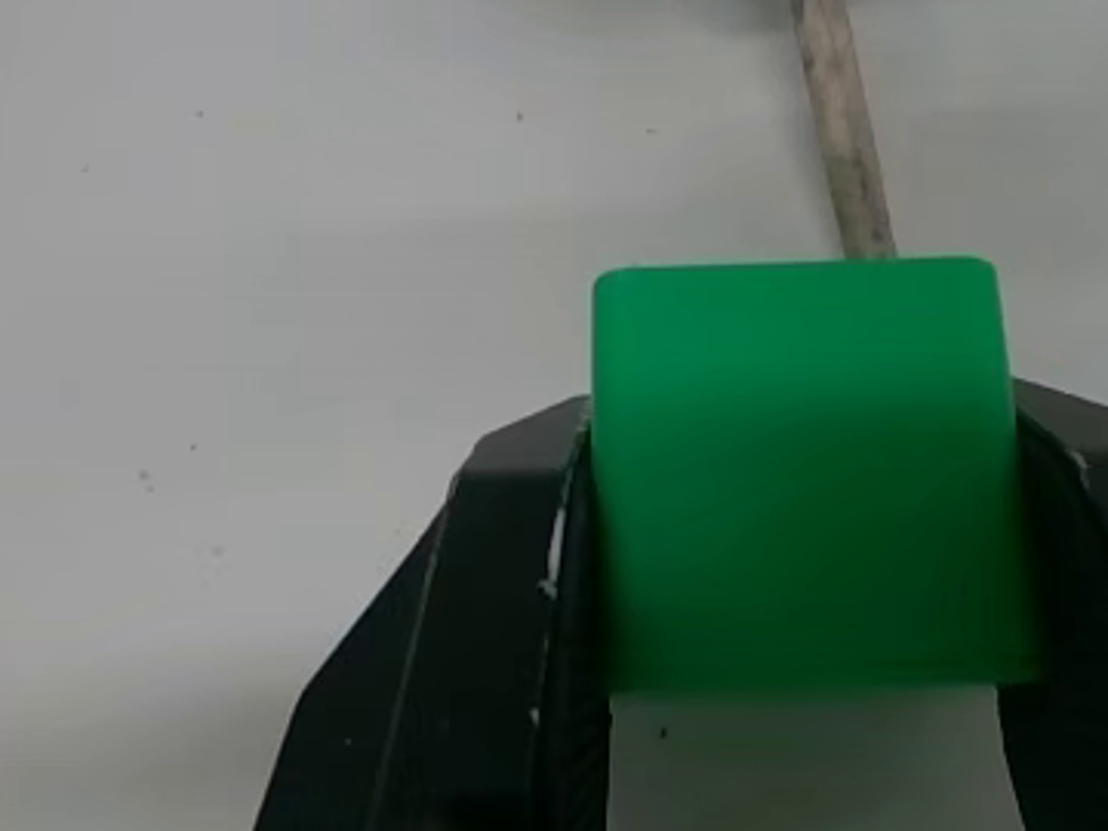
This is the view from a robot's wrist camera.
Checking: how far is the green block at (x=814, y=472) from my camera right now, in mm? 78 mm
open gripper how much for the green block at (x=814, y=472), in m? 0.027 m
